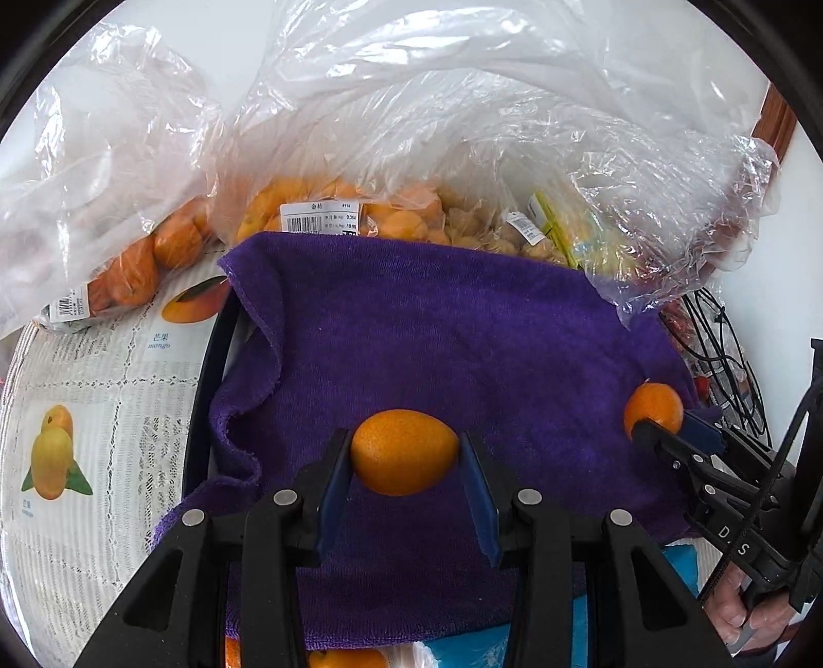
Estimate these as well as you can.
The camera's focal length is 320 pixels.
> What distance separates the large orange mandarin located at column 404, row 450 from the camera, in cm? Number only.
10.1
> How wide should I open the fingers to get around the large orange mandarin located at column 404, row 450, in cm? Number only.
3.6
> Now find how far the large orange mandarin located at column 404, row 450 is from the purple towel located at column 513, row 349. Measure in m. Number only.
0.131
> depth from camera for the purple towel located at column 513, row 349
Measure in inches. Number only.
8.0
